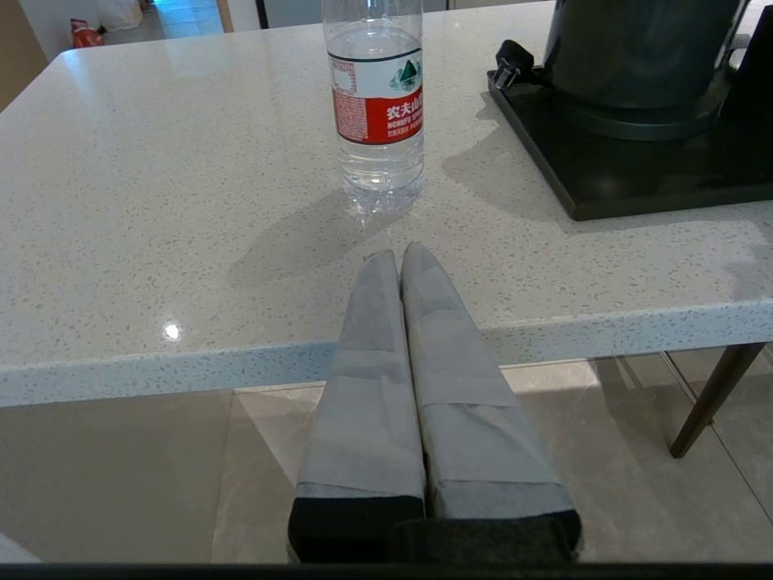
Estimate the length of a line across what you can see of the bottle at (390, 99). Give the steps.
Real size ≈ 5.7 cm
Opposite edges: (334, 100), (422, 99)
Size in pixels = √((422 - 334)² + (100 - 99)²) = 88 px
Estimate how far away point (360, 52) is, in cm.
30.5
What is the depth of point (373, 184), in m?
0.374
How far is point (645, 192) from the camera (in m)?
0.375
